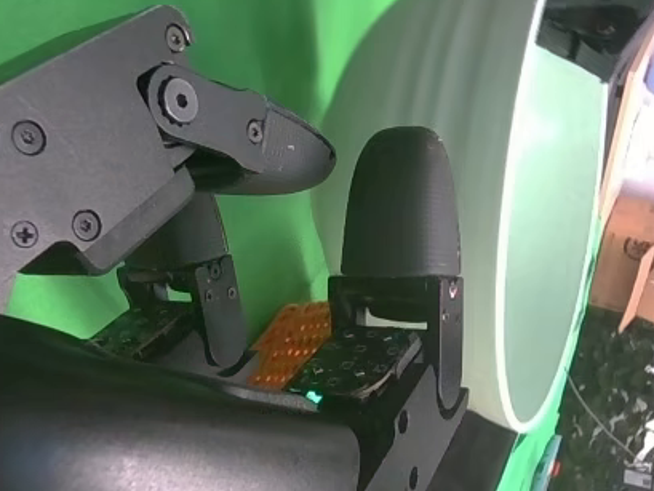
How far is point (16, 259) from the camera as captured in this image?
89mm

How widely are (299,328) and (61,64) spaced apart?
27.3 centimetres

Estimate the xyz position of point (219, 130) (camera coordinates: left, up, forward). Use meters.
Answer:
(0.020, 0.021, 0.119)

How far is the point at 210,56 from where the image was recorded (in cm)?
27.2

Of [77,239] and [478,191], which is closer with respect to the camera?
[77,239]

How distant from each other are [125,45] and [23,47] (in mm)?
116

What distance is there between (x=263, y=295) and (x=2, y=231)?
0.866 ft

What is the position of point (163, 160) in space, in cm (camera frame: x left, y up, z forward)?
(2.8, 1.4, 10.9)

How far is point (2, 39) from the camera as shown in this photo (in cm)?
19.1

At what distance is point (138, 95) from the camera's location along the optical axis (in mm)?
104

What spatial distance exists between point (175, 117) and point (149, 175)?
0.01 meters

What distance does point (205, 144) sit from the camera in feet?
0.38

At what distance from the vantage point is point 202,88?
0.376 ft

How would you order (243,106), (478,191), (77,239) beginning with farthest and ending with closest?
(478,191) → (243,106) → (77,239)

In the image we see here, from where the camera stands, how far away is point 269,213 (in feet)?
1.11

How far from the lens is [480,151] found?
220mm

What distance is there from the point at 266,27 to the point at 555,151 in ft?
0.55

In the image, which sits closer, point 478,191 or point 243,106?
point 243,106

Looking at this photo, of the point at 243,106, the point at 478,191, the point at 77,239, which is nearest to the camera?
the point at 77,239

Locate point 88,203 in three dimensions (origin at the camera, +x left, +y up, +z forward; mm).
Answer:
(36, 6, 98)

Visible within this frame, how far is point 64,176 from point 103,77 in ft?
0.06

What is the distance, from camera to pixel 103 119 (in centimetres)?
9.9

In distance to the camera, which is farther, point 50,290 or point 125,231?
point 50,290
